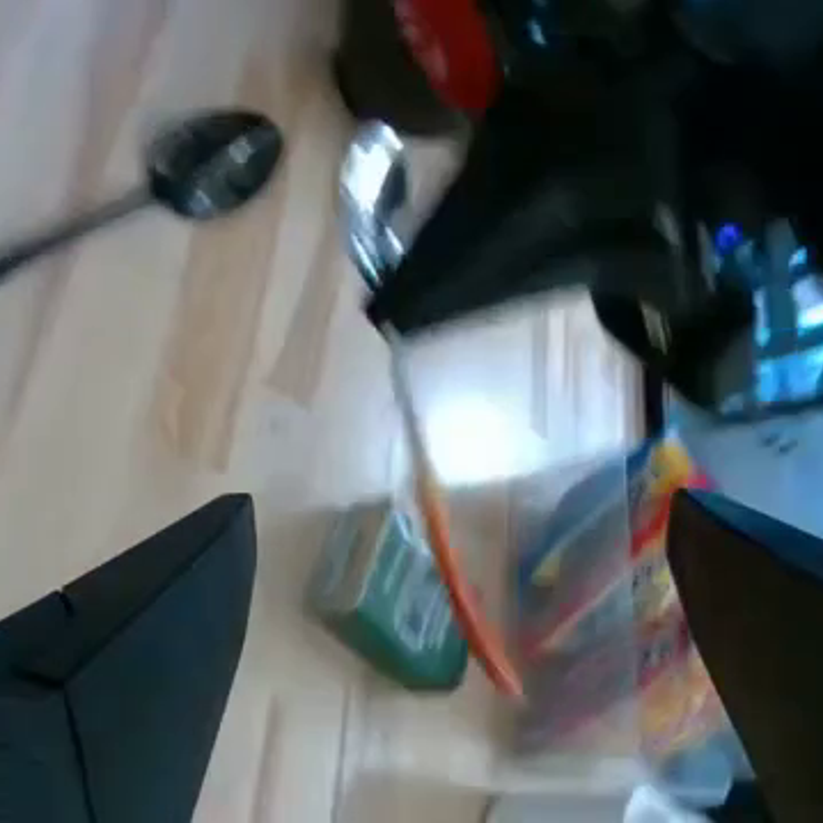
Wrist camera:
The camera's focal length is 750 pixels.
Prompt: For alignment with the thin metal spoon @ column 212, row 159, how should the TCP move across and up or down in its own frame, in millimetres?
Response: left by 98 millimetres; up by 43 millimetres

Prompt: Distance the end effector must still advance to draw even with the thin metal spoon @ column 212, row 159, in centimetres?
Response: 25 centimetres

